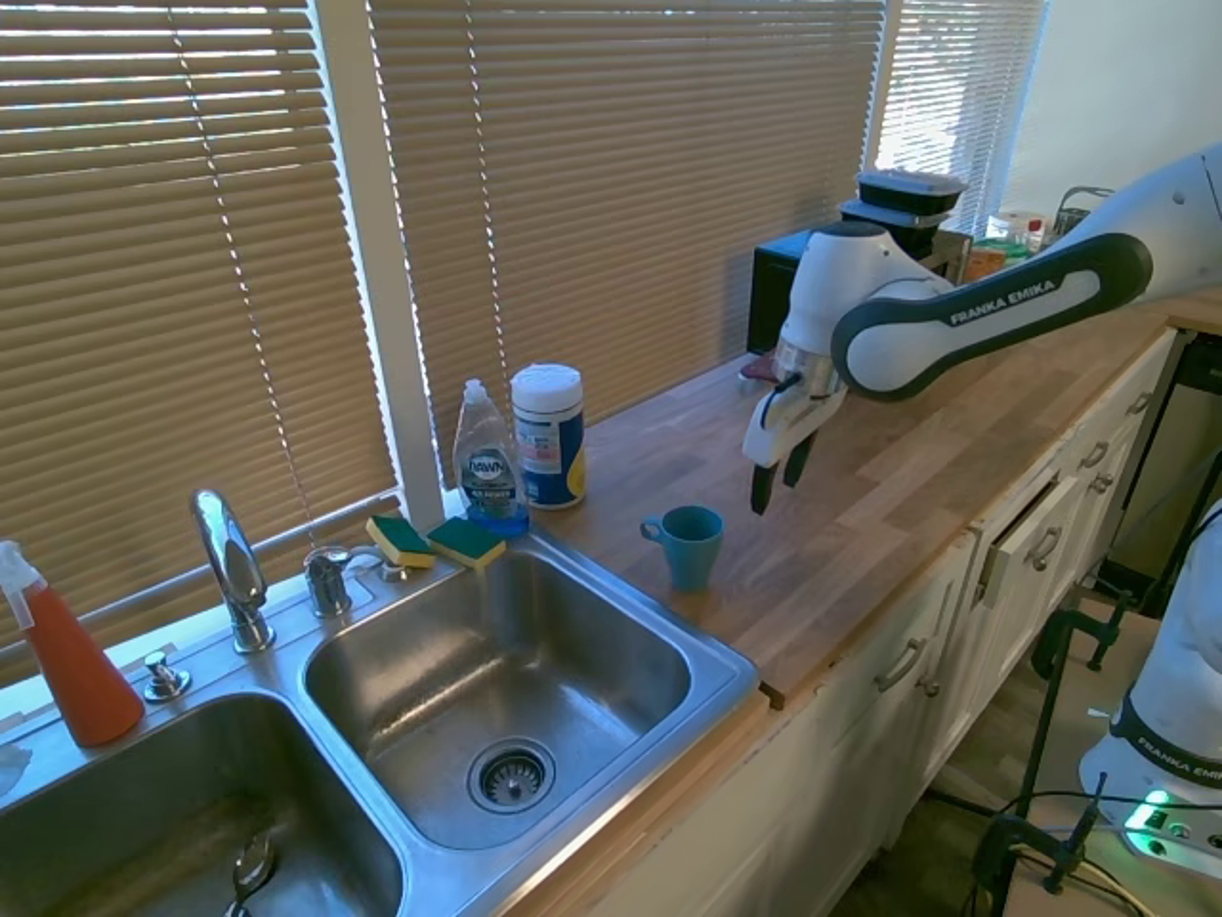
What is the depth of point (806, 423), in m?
0.90
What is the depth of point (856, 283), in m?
0.78
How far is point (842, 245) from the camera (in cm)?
76.9
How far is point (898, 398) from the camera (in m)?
0.72
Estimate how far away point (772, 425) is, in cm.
82.9
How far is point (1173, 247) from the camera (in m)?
0.61
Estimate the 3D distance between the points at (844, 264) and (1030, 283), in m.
0.18
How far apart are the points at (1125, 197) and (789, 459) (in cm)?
46.5
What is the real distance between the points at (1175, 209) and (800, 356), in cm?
34.1
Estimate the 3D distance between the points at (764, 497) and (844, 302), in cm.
25.5
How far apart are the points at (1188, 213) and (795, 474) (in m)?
0.50
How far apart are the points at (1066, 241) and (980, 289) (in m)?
0.07
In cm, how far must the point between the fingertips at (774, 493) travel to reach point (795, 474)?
4.3
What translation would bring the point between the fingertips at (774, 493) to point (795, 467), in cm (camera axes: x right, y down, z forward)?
3.0, -3.4, 1.3
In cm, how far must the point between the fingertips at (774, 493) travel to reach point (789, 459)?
5.1
